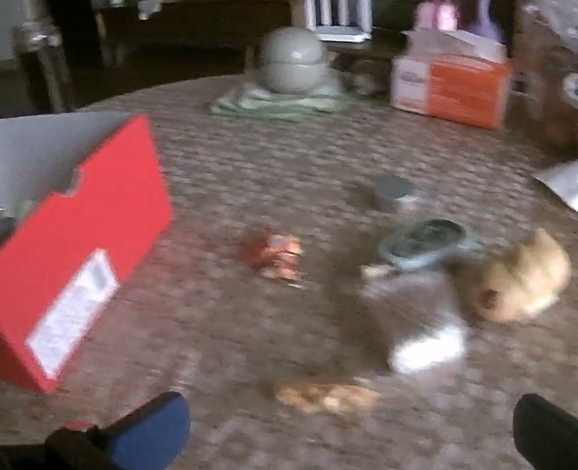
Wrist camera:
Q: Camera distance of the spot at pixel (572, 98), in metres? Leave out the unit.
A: 0.451
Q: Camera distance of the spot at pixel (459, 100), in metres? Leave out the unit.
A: 0.542
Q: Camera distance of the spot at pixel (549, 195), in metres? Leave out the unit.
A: 0.437
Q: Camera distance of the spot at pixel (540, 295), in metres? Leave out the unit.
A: 0.299
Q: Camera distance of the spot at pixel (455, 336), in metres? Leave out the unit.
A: 0.290
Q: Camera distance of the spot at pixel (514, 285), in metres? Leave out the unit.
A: 0.299
